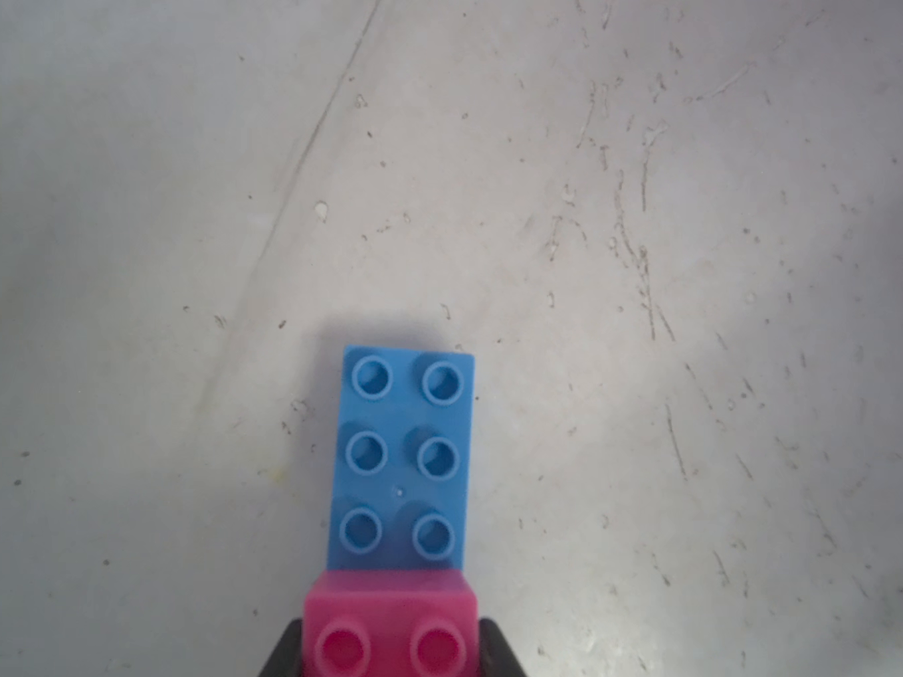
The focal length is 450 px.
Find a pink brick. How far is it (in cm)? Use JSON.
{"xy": [390, 624], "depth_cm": 8.4}
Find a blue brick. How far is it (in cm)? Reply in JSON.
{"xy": [399, 488], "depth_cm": 10.2}
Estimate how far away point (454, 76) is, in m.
0.131
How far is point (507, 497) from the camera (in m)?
0.121
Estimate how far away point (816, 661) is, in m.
0.117
